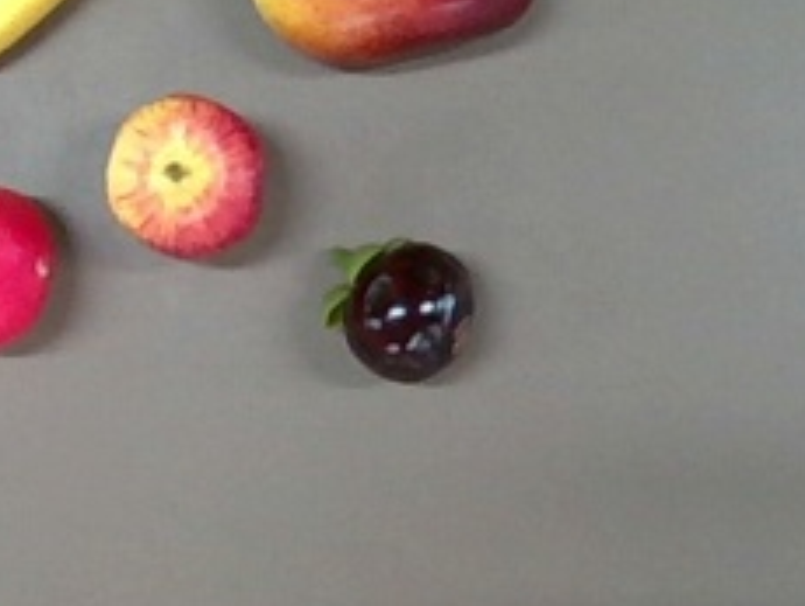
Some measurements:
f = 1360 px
**Question:** Which way should the apple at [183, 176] slide to reach the nearer side edge of the photo, left or right?
**Answer:** left

**Question:** Measuring x from the photo's centre, increasing to the left, is the apple's horizontal error positive or negative?
**Answer:** positive

